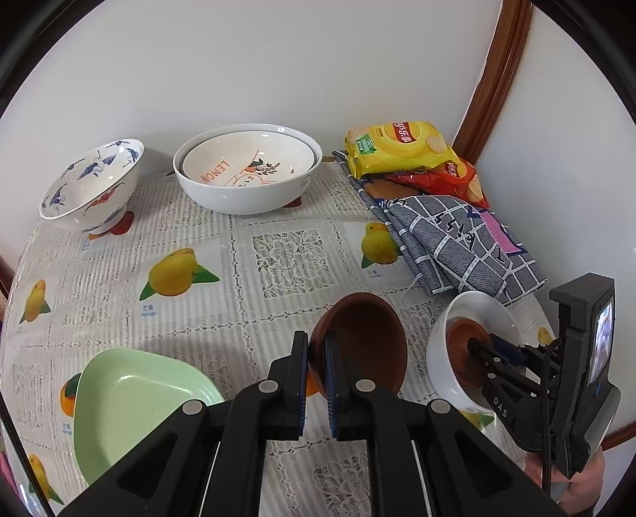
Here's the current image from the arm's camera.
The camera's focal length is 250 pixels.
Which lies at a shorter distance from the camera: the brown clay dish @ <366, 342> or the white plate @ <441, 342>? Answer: The brown clay dish is in front.
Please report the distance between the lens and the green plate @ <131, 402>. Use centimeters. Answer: It's 14 cm away.
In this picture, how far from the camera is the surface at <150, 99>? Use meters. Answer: That's 0.24 m.
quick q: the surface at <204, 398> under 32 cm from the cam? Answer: yes
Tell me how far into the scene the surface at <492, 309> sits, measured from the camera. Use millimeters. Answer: That's 212 mm.
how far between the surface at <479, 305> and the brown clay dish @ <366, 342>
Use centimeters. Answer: About 16 cm, straight-line.
